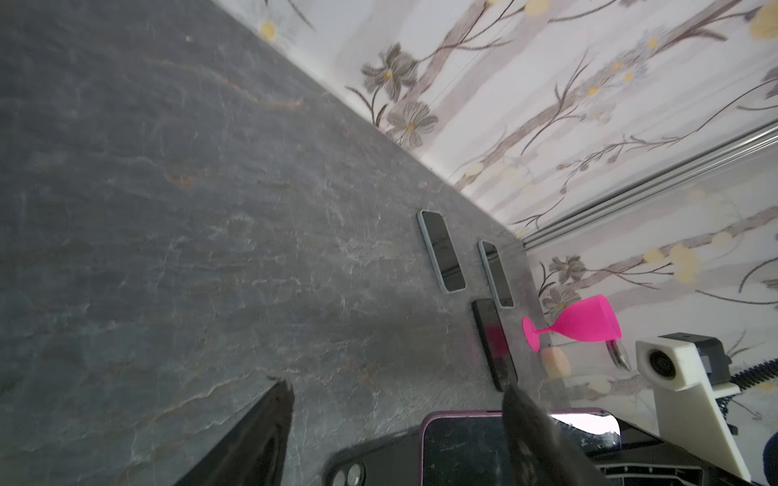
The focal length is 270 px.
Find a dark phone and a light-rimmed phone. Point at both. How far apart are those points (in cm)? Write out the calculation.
Dark phone: pixel (493, 343), depth ≈ 49.4 cm
Light-rimmed phone: pixel (442, 256), depth ≈ 48.9 cm
Difference across the image ≈ 17.5 cm
Depth difference = 49.4 − 48.9 = 0.5 cm
Distance = √(difference across the image² + depth difference²) = √(17.5² + 0.5²) = 17.5 cm
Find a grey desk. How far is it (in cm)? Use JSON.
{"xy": [169, 189], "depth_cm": 24.0}
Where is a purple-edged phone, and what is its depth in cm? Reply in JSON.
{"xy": [462, 446], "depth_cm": 18.2}
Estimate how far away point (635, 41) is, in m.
0.476
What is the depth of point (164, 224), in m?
0.228
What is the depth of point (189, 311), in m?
0.216
